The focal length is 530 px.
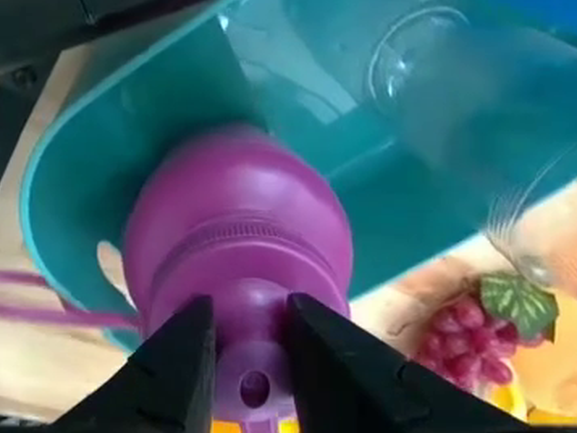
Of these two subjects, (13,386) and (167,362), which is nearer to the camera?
(167,362)

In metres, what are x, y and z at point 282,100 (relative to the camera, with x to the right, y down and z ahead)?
(-0.004, -0.060, 0.276)

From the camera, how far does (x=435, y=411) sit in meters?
0.064

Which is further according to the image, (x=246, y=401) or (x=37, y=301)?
(x=37, y=301)

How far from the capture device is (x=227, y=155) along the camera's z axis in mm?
145

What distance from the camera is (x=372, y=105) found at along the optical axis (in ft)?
0.950

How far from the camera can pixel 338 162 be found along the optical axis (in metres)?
0.312

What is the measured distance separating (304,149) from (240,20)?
83 mm

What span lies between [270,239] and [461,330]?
13.07 inches

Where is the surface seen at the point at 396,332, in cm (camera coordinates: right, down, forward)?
(8.3, 9.1, 43.0)

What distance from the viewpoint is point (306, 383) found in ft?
0.298

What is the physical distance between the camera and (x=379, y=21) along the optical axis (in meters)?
0.258

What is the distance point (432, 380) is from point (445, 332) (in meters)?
0.362

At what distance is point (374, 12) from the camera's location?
25.5cm

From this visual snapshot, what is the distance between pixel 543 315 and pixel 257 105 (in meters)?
0.269

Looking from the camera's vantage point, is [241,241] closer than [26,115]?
Yes

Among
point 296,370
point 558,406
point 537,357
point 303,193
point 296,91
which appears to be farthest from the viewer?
point 558,406

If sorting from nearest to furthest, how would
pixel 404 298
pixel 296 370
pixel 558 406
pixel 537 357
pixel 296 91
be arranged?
pixel 296 370
pixel 296 91
pixel 404 298
pixel 537 357
pixel 558 406

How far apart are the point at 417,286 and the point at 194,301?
1.079ft

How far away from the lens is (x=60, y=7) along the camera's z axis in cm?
8.0

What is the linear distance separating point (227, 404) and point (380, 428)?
4.0cm

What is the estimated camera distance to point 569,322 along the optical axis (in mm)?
488

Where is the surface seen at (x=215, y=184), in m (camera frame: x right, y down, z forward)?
(-0.020, -0.008, 0.139)
